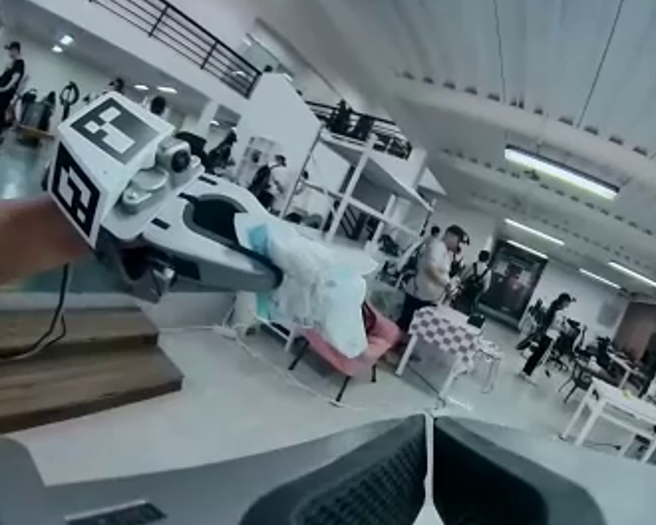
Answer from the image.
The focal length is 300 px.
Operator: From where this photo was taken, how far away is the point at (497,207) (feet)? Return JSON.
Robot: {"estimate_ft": 17.3}
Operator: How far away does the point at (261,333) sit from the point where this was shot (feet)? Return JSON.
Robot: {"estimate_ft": 10.9}
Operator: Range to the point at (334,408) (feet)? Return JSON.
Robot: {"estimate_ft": 7.9}
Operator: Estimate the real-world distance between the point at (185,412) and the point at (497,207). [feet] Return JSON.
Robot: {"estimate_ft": 19.2}
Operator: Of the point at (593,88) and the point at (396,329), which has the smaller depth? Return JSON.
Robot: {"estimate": "point at (593,88)"}
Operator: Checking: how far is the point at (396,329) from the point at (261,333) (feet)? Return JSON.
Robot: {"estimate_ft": 4.8}
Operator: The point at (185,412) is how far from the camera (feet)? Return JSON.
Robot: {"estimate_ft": 6.2}
